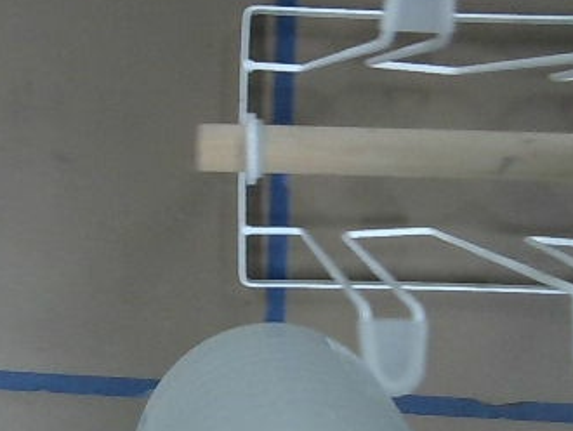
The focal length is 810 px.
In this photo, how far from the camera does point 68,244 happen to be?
396 mm

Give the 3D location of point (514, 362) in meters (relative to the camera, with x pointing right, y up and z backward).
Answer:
(0.114, -0.074, -0.409)

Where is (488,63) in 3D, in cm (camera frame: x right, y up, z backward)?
(9.6, 7.2, -39.7)

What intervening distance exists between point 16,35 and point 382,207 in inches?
7.75

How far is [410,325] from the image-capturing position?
0.25 m

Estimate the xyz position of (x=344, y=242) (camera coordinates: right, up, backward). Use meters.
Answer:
(0.029, -0.013, -0.401)

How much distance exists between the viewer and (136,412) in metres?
0.40

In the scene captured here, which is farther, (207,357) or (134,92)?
(134,92)

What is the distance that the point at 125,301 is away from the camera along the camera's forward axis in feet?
1.31

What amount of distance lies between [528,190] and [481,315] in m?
0.07

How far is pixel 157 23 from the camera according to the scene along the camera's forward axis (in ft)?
1.28

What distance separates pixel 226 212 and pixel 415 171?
0.603ft

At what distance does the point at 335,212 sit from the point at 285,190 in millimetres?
27

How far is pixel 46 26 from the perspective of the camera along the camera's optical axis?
0.39 metres

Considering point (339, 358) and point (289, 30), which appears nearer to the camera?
point (339, 358)

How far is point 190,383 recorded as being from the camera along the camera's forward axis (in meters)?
0.16

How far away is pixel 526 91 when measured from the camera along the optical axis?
1.308 ft

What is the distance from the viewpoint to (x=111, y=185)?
39.5cm

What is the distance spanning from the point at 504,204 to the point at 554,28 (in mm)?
86

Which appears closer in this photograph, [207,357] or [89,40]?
[207,357]

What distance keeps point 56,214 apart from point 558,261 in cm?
24.9
